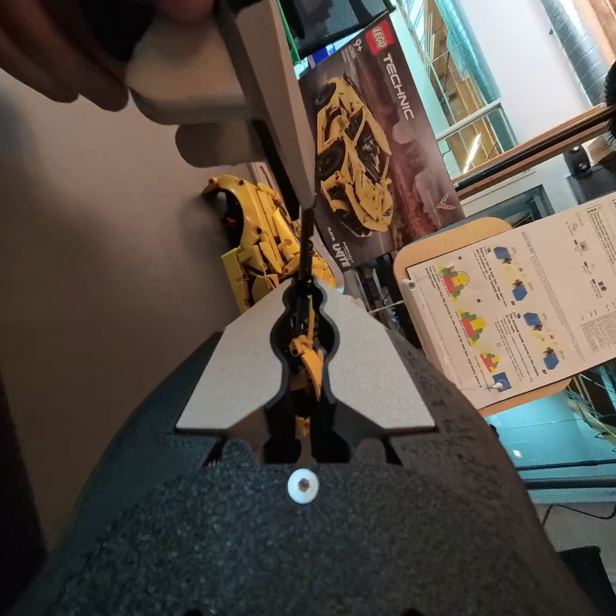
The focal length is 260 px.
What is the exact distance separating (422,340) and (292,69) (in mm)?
461

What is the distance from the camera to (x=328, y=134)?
20.15 inches

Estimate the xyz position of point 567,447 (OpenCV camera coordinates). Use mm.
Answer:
(3345, 1800, 3329)

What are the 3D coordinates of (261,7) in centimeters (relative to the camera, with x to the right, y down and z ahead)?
(-1.5, -9.8, 8.4)

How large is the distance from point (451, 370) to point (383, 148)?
0.432 metres

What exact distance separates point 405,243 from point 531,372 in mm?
325

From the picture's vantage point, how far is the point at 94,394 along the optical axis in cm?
12.5

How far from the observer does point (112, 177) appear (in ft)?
0.574

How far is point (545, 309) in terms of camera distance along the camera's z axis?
474 mm

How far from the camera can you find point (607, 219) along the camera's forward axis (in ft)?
1.619

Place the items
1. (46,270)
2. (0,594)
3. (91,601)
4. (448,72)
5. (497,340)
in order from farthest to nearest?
(448,72)
(497,340)
(46,270)
(0,594)
(91,601)

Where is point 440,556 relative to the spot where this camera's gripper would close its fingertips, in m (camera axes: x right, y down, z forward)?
(0.022, 0.055, -0.111)

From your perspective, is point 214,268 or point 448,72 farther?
point 448,72

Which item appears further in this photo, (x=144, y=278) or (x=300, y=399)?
(x=300, y=399)

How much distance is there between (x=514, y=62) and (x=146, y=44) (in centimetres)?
453.0

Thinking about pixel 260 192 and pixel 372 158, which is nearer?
pixel 260 192

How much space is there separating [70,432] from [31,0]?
165 mm

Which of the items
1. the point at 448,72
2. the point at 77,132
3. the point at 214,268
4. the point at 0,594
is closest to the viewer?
the point at 0,594

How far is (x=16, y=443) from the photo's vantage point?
0.312 feet

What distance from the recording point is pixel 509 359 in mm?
469

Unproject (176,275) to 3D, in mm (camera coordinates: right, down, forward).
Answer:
(-98, -25, 193)

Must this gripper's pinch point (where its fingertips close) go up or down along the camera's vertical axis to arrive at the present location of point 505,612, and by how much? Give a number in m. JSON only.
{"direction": "down", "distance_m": 0.058}

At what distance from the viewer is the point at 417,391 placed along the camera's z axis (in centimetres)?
7.2

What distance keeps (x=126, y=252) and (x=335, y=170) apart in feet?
1.533

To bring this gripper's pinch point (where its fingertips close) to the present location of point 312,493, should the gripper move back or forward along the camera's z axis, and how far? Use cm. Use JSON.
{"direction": "back", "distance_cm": 10.1}

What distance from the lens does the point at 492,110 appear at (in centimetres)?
320.1

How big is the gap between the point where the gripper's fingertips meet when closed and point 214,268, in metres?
0.117
